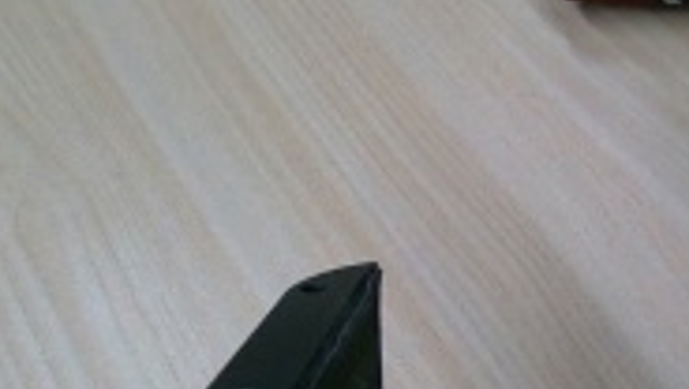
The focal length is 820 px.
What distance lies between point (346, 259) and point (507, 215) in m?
0.037

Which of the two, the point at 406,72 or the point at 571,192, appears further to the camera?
the point at 406,72

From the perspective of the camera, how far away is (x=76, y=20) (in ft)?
0.775

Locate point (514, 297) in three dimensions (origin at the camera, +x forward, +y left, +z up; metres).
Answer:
(0.165, -0.035, -0.021)

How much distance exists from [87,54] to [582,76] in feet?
0.419

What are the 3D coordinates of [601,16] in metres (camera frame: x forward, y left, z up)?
(0.186, -0.060, 0.042)

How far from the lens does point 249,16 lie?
21.9 cm

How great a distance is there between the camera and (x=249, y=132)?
204 millimetres

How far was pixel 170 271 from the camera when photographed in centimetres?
19.5

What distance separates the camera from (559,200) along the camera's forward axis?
0.560ft

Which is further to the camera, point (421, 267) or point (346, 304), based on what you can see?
point (421, 267)

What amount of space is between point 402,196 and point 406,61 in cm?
3.5

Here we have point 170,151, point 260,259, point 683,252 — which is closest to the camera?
point 683,252

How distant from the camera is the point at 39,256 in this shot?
208 millimetres

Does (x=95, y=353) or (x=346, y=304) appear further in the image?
(x=95, y=353)

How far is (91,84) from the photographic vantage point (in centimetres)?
22.5

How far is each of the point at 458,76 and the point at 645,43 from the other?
0.044 metres

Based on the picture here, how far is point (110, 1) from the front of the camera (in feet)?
0.772

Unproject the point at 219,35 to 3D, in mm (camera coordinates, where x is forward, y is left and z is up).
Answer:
(219, 30, 39)

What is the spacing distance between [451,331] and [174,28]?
11.1 cm

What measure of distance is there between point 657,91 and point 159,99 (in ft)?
0.397

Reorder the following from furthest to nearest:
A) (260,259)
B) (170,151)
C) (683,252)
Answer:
(170,151)
(260,259)
(683,252)

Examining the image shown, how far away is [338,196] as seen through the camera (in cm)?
18.9
